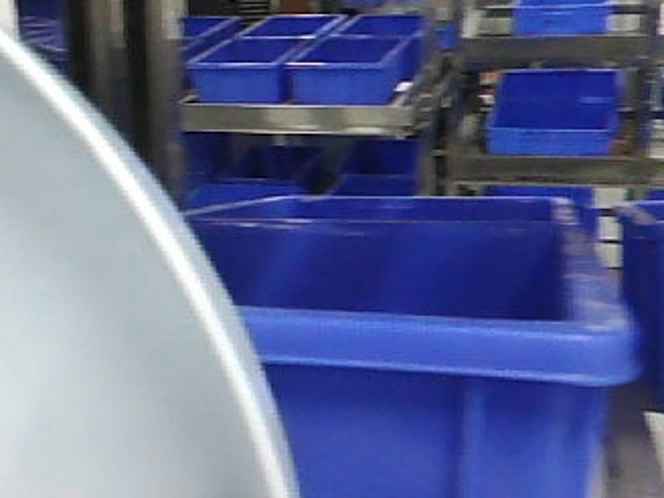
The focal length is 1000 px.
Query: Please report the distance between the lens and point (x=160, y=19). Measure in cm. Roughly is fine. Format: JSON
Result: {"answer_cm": 99}
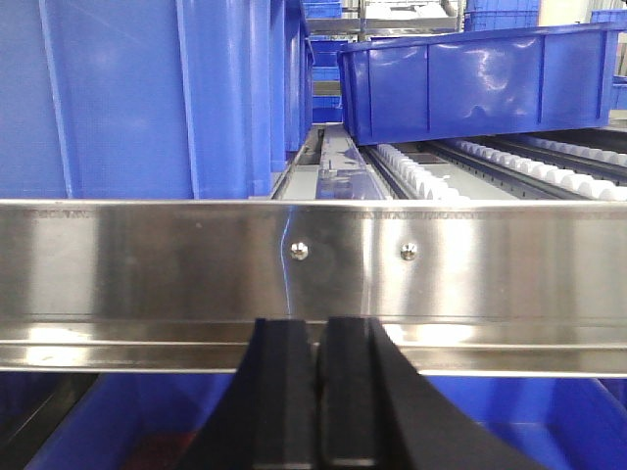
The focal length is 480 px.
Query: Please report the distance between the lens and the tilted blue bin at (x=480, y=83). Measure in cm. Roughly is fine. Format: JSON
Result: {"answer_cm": 82}
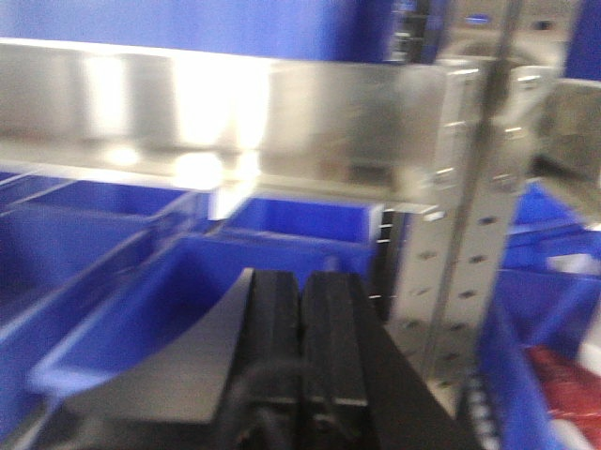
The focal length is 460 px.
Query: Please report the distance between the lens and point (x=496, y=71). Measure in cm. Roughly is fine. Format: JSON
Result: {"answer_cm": 44}
